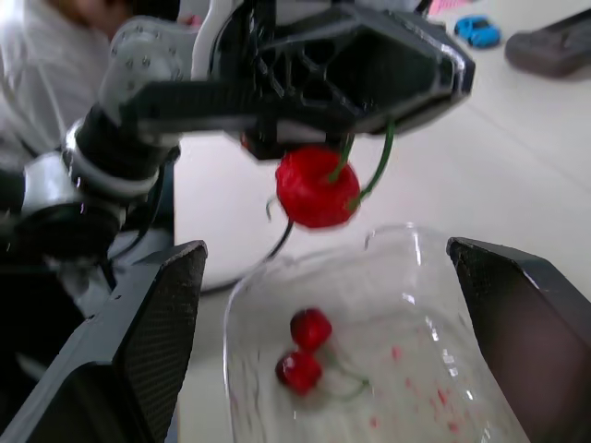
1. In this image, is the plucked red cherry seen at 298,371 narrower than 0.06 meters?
yes
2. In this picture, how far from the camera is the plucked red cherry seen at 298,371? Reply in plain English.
In this image, the depth of the plucked red cherry seen at 298,371 is roughly 0.254 meters.
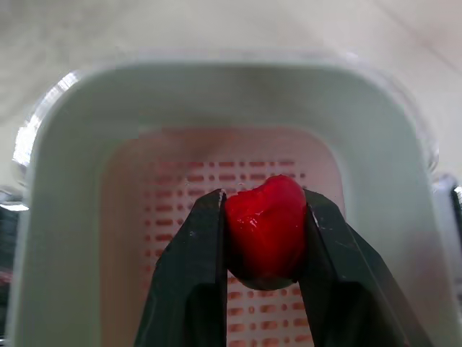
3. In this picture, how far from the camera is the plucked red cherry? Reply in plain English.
In this image, the depth of the plucked red cherry is roughly 0.071 meters.
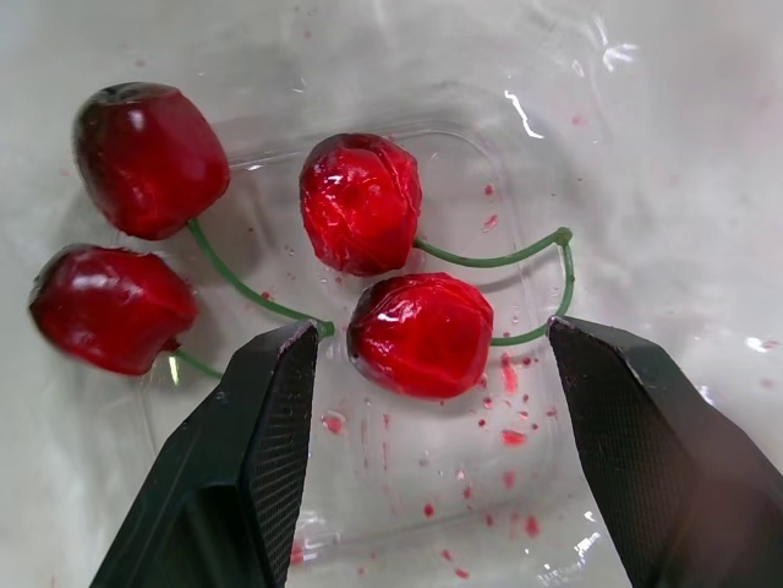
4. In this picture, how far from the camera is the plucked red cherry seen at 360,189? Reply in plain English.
In this image, the depth of the plucked red cherry seen at 360,189 is roughly 0.103 meters.
